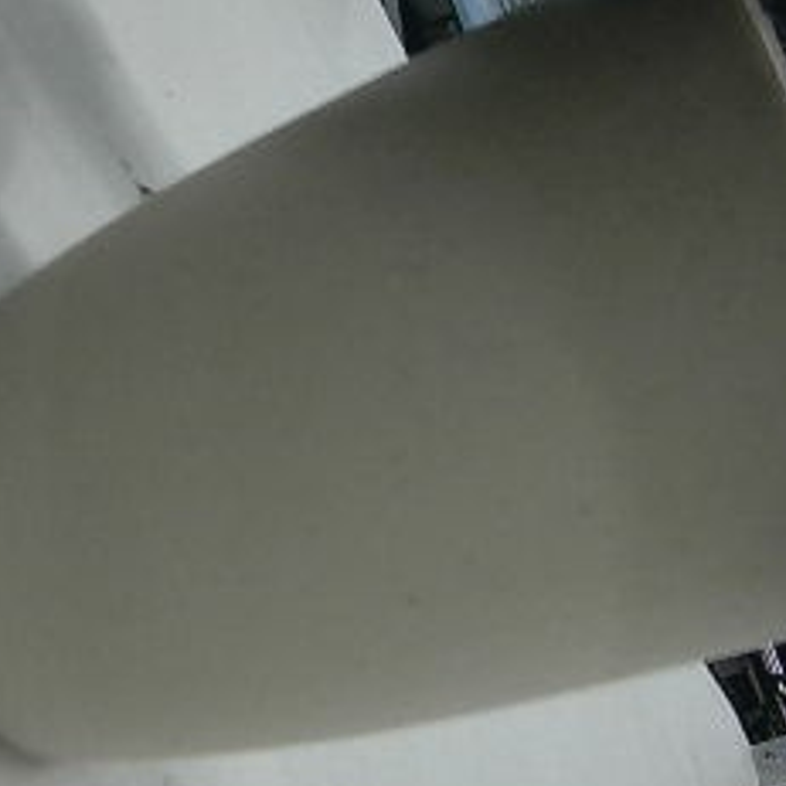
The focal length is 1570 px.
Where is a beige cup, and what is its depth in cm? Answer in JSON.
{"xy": [484, 393], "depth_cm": 13.9}
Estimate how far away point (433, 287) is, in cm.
14.1
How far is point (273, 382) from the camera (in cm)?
14.7
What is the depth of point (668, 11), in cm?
14.2
